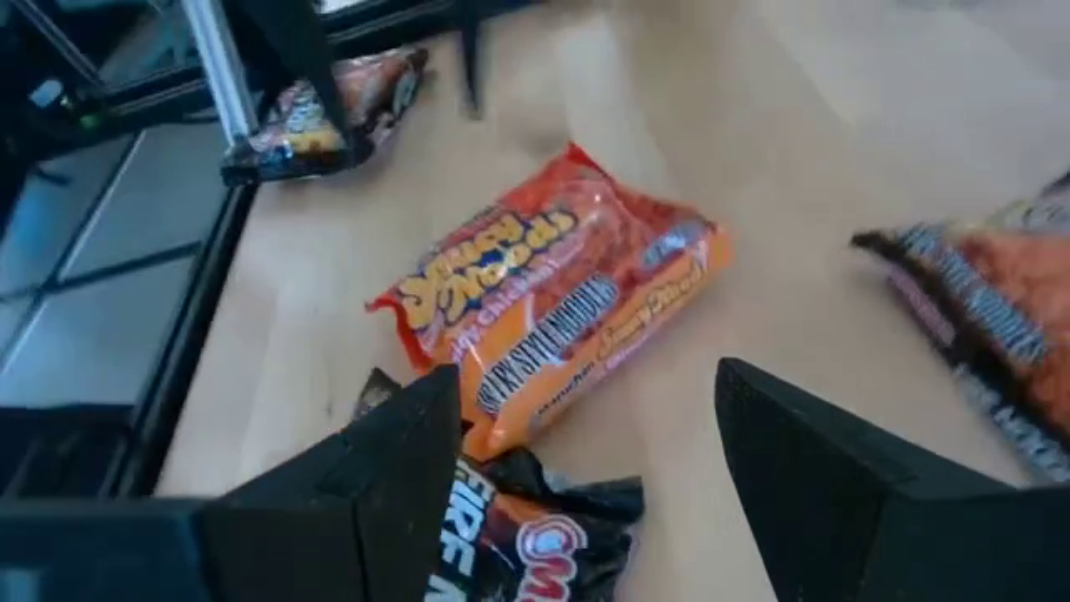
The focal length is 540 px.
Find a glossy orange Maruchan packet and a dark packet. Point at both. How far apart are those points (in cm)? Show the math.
Glossy orange Maruchan packet: at (529, 301), depth: about 20.9 cm
Dark packet: at (295, 149), depth: about 35.6 cm
Offset in the image plane: about 18.5 cm
Depth offset = 35.6 - 20.9 = 14.7 cm
Total distance = sqrt(offset in the image plane^2 + depth offset^2) = sqrt(18.5^2 + 14.7^2) = 23.6 cm
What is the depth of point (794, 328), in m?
0.223
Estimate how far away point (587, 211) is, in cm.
22.7
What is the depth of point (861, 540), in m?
0.066
